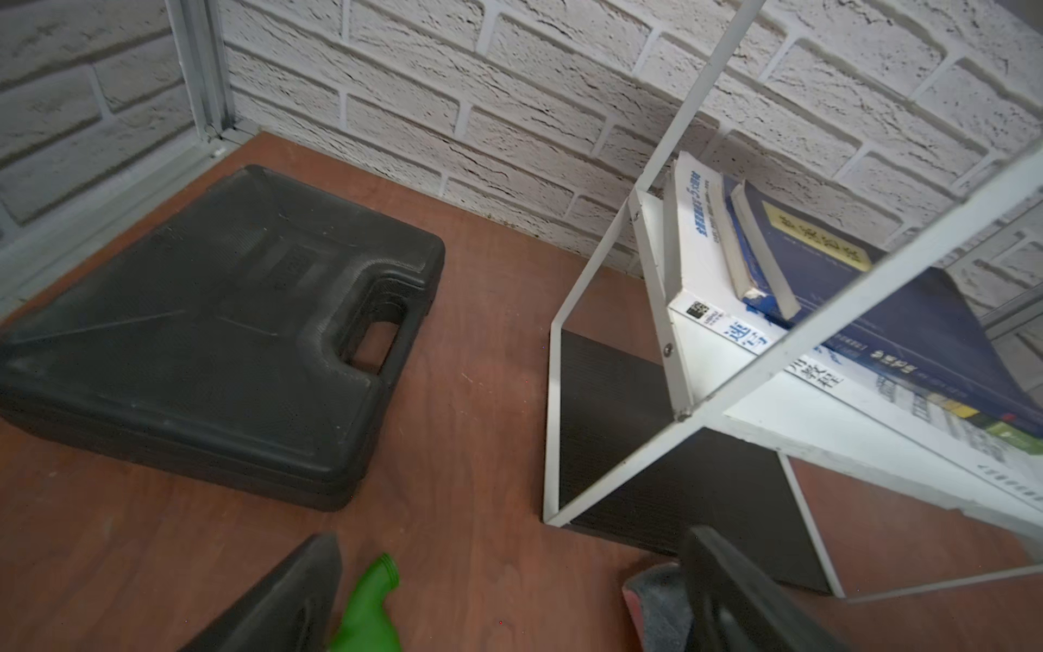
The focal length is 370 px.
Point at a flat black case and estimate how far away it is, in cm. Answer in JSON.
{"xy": [215, 327], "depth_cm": 22.2}
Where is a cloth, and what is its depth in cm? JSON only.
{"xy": [658, 599], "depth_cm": 26.8}
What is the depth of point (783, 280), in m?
0.197
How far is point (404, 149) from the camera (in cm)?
49.6
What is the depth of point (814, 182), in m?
0.481
